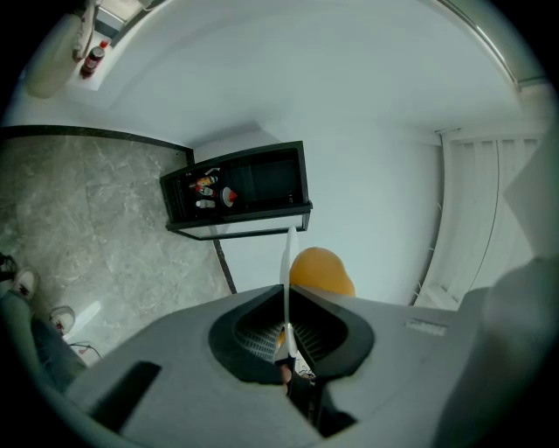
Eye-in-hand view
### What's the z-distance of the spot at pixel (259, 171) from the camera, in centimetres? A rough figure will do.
Depth: 96 centimetres.

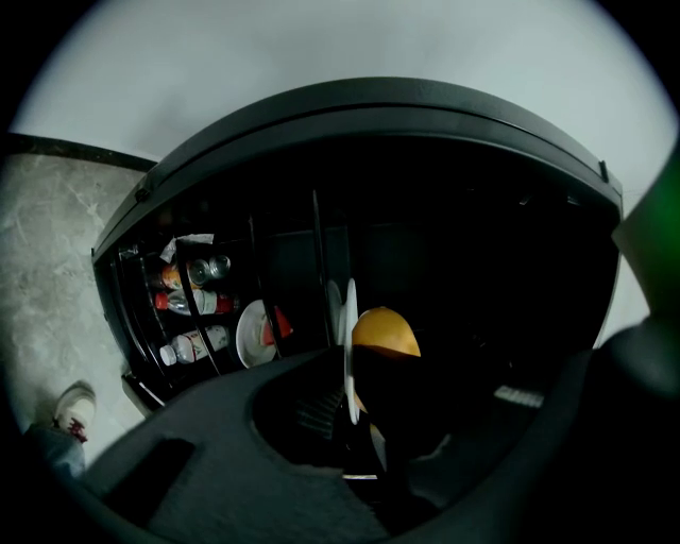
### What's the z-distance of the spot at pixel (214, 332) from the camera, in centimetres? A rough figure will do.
Depth: 32 centimetres.

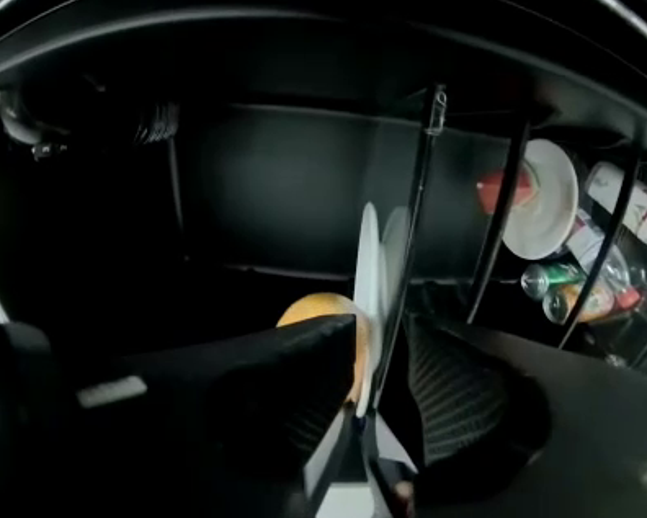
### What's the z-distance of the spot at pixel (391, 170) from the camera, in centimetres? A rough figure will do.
Depth: 32 centimetres.

